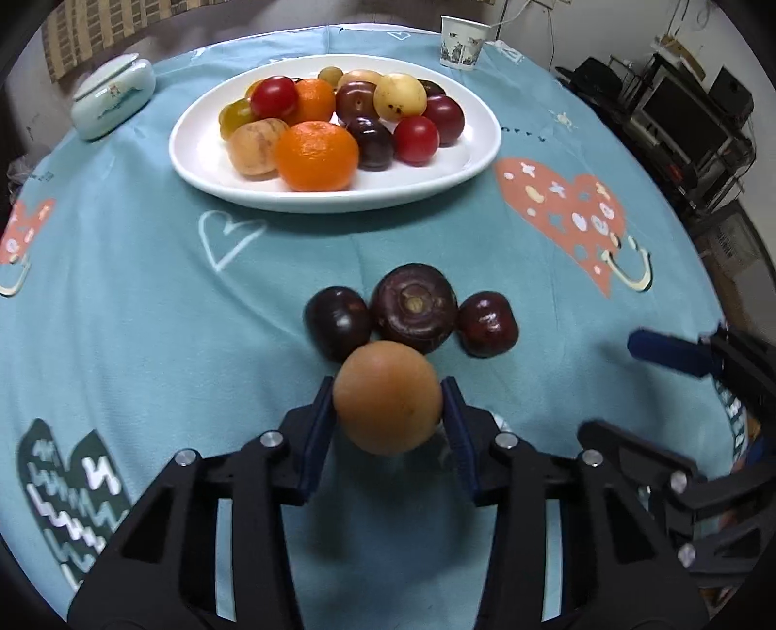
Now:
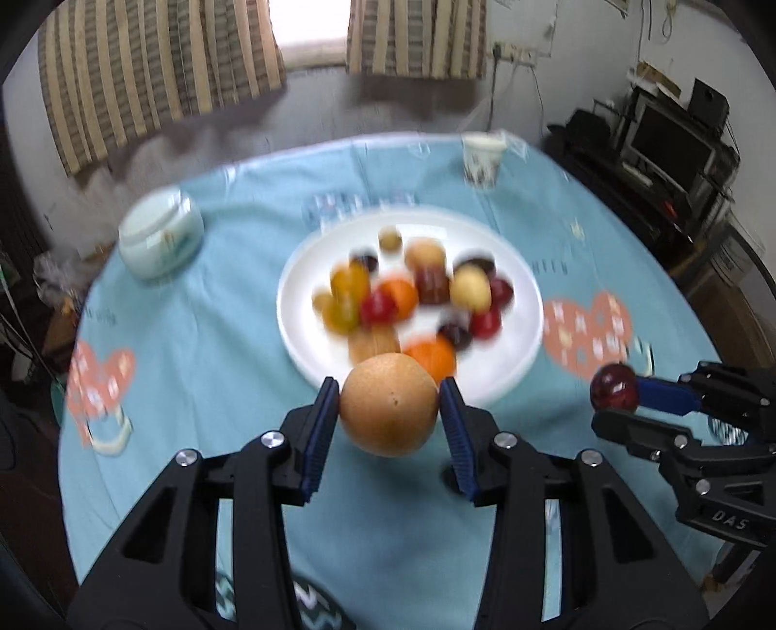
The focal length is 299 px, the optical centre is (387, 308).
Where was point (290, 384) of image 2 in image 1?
[167, 195]
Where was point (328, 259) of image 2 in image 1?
hidden
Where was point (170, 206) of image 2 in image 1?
[123, 65]
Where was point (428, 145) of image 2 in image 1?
[409, 33]
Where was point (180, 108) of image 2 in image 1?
[170, 7]
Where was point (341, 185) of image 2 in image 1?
[302, 50]
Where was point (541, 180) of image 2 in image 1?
[530, 78]
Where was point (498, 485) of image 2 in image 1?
on the gripper
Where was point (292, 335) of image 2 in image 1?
[182, 139]
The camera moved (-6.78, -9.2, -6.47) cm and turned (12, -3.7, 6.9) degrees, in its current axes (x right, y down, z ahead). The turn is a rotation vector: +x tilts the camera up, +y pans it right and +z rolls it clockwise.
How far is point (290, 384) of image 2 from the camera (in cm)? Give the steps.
In image 1: (167, 195)
Lens distortion: too large to triangulate
Estimated depth ≈ 24.3 cm
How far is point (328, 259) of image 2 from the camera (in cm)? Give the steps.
In image 1: hidden, so can't triangulate
Estimated depth ≈ 32.0 cm
